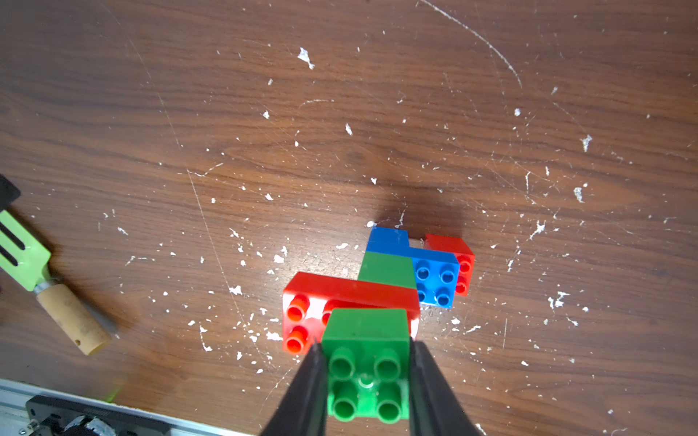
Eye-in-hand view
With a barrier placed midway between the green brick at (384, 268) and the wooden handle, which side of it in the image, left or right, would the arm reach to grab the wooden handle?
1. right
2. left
2
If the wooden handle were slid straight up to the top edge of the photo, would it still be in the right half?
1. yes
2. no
2
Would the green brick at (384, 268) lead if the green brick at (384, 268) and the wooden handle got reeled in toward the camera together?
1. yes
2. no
1
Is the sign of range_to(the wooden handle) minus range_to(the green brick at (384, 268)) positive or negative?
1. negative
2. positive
2
